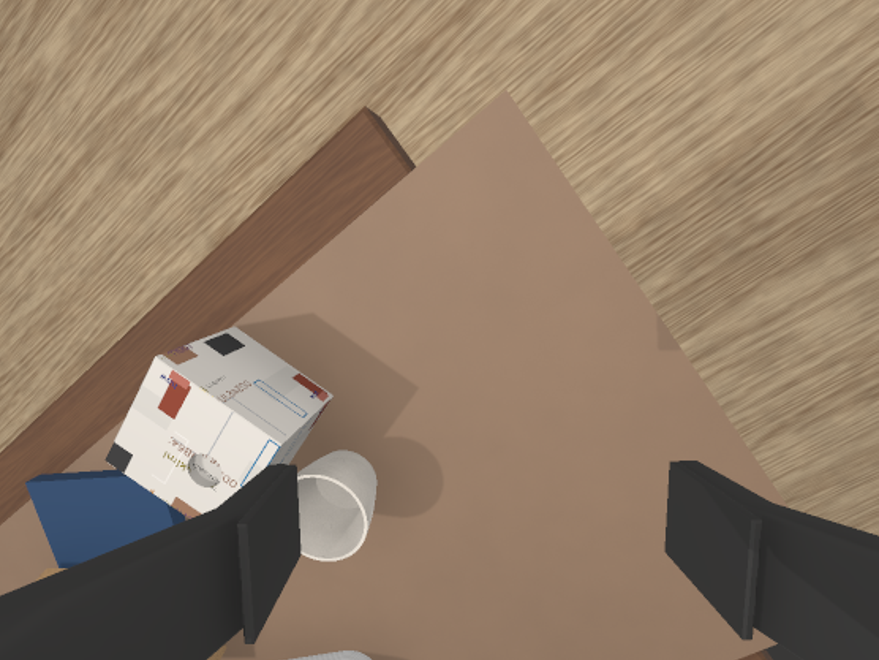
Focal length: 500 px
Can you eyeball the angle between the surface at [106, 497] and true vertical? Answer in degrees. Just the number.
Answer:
90
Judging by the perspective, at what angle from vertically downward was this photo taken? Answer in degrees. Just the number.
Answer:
15
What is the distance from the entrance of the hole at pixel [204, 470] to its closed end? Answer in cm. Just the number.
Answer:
0.5
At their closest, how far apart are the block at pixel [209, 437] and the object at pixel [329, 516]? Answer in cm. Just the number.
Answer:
0.7
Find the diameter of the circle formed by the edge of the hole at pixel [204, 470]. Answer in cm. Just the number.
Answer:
1.6
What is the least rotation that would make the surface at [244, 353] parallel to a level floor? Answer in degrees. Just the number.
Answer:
90
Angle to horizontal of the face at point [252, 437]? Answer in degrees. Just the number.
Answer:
1
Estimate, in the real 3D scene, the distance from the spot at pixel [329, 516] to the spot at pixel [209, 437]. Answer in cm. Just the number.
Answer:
8.7
